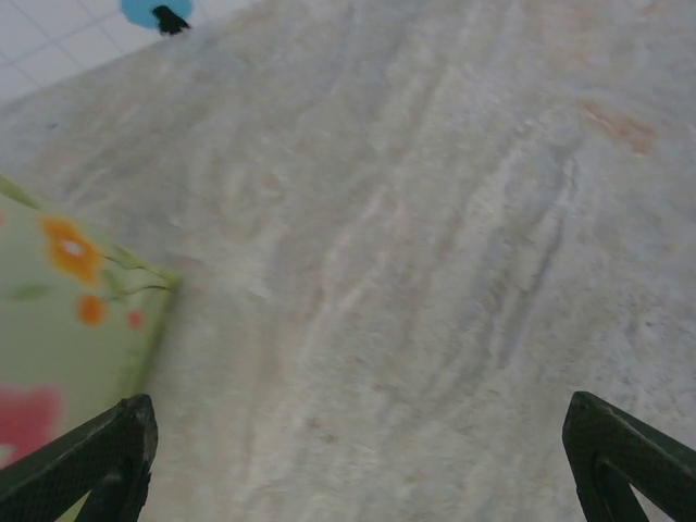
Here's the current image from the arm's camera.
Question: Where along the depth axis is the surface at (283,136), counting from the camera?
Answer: Approximately 34.9 centimeters

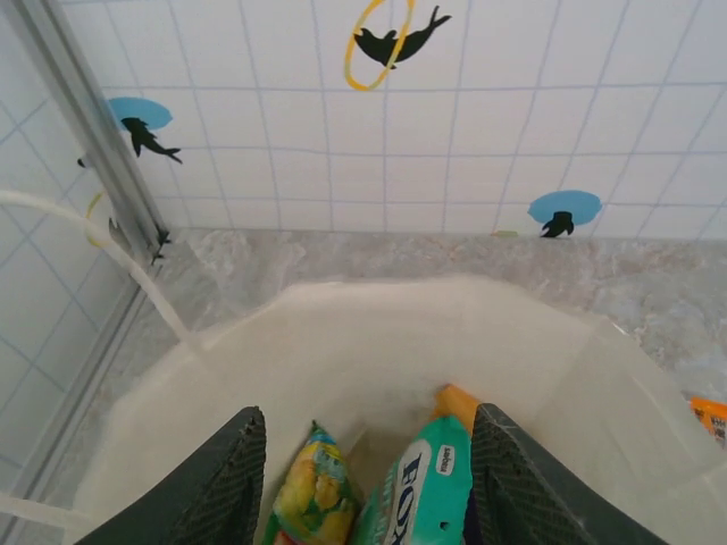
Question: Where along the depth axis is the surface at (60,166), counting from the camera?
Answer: Approximately 48.5 centimeters

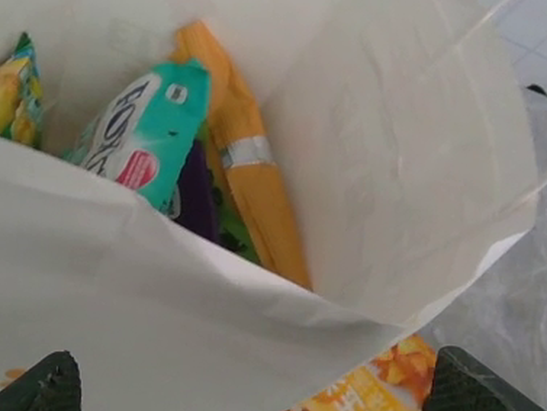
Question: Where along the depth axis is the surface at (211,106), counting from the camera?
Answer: Approximately 28.7 centimeters

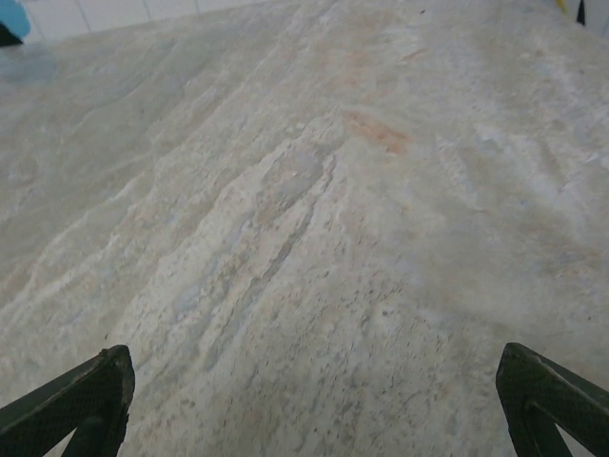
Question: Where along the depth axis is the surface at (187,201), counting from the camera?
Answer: Approximately 20.3 centimeters

